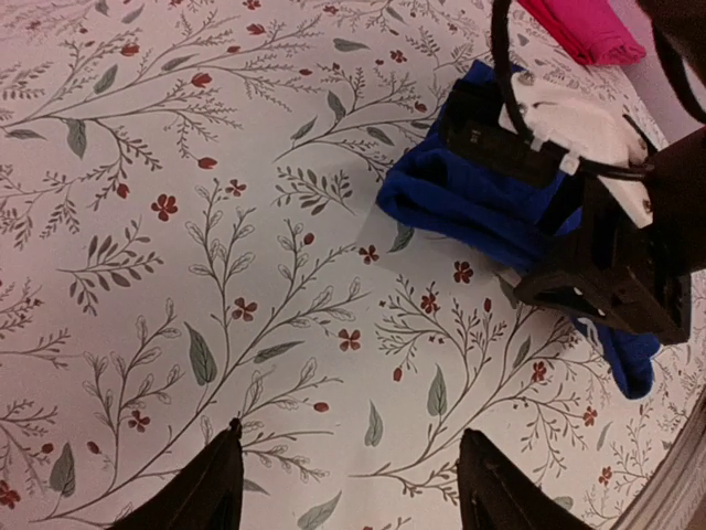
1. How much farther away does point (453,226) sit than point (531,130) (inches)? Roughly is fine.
4 inches.
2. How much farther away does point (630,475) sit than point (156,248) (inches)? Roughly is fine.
2 inches.
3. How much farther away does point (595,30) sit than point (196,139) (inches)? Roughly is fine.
6 inches.
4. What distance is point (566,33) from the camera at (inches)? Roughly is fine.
16 inches.
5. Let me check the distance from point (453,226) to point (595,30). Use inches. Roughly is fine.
18 inches.
